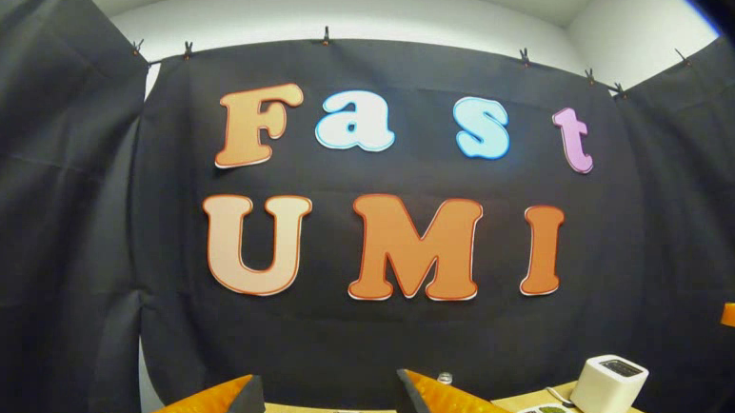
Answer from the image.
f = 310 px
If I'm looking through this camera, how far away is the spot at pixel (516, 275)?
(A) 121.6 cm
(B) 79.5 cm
B
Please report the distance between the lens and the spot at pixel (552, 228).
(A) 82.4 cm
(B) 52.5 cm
A
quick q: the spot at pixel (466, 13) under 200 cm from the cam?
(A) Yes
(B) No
A
